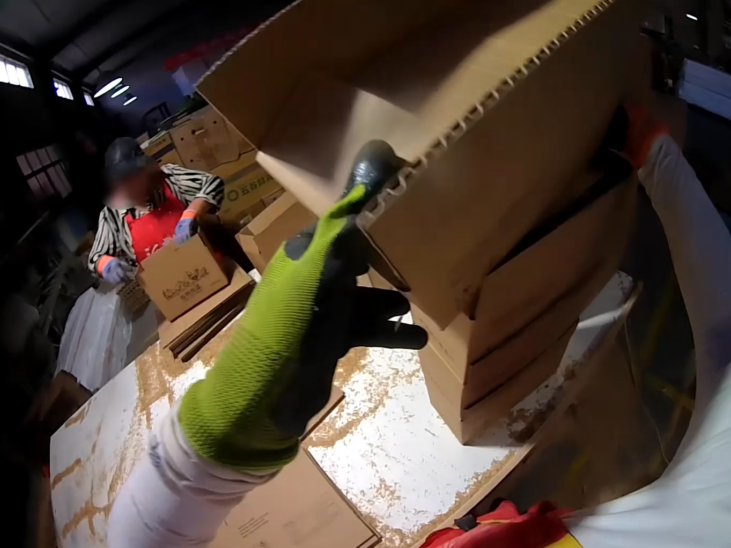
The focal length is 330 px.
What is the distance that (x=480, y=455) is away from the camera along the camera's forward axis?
61.9 cm

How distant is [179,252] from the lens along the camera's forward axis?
40.28 inches

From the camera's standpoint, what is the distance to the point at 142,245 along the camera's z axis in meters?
1.14

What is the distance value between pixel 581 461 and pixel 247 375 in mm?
1813

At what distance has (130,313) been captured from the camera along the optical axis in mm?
3319

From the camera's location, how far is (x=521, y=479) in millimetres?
1165

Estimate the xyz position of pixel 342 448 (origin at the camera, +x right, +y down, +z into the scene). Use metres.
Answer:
(-0.061, 0.429, 0.729)

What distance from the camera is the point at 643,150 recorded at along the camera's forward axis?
9.22 inches

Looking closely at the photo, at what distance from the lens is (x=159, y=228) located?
1.17 meters

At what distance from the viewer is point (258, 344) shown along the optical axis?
11.1cm

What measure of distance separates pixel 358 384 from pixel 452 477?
1.180 feet

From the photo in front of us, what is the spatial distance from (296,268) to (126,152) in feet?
4.22

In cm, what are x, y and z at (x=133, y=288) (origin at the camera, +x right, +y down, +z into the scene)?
(-271.5, 14.2, 314.1)

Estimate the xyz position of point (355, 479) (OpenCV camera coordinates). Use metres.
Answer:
(-0.031, 0.477, 0.661)

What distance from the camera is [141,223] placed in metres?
1.12
